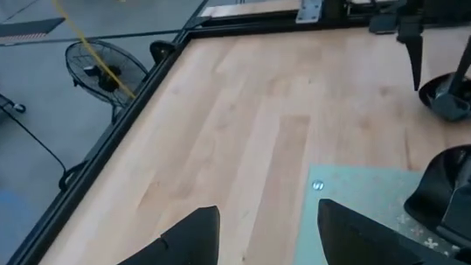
What's the distance from my viewpoint to the plate near (470, 201) in metres? Leave out the unit.
0.196
Which way, and how far, should the hand shift sideways to be centered on the plate near (470, 201) in metres?
right 0.151
